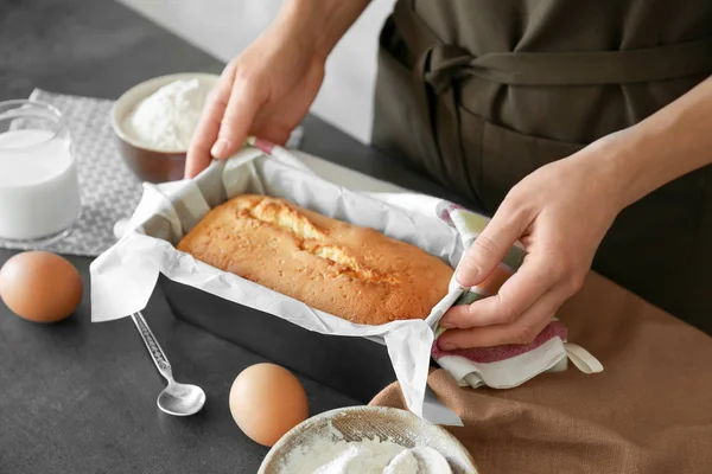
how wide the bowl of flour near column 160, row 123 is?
Around 10.2 centimeters across.
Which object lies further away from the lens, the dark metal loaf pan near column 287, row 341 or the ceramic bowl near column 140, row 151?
The ceramic bowl is further away.
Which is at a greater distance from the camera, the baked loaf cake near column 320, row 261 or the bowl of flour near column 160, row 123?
Looks like the bowl of flour.
